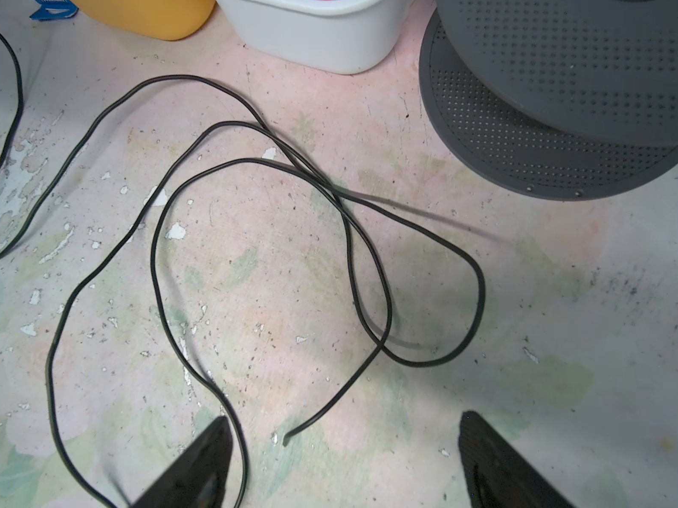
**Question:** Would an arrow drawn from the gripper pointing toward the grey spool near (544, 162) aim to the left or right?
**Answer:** right

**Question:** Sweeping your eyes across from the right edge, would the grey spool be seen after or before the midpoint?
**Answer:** before

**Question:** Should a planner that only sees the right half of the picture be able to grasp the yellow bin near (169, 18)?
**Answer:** no

